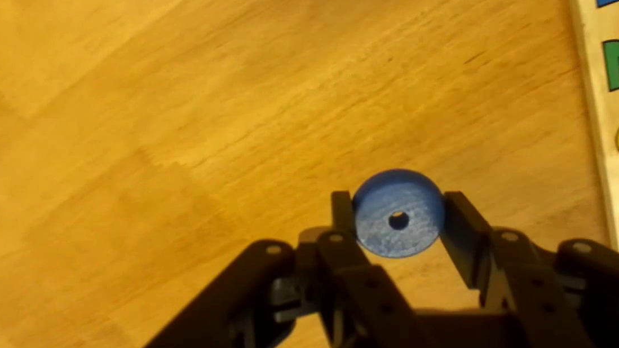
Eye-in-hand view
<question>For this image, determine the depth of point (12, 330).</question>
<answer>The camera is 0.376 metres from point (12, 330).</answer>
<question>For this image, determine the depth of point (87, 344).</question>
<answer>The camera is 0.369 metres from point (87, 344).</answer>
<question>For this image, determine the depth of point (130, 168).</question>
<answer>The camera is 0.293 metres from point (130, 168).</answer>
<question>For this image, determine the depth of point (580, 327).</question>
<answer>The camera is 0.079 metres from point (580, 327).</answer>
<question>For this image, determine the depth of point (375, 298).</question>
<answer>The camera is 0.090 metres from point (375, 298).</answer>
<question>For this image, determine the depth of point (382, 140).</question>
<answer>The camera is 0.256 metres from point (382, 140).</answer>
